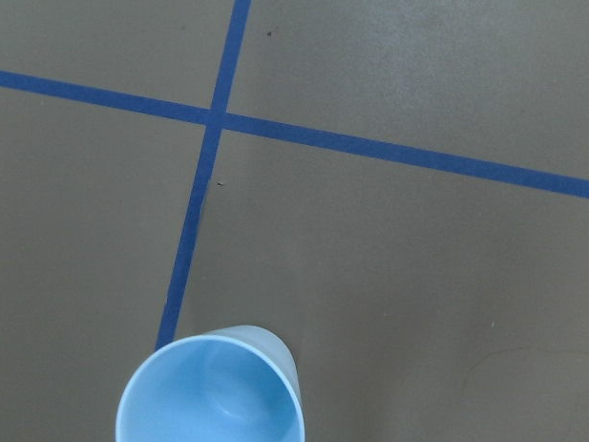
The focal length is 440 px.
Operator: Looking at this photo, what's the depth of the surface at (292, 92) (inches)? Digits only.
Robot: 10.3
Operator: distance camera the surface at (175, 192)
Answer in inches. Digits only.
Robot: 10.5
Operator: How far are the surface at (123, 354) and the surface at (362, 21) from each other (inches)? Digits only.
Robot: 9.6
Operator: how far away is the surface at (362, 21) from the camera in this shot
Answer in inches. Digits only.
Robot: 10.3
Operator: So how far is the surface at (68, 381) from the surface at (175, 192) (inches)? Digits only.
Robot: 5.2
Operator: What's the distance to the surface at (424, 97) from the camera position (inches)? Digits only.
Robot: 10.1
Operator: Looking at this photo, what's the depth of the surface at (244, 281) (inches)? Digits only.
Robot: 10.2
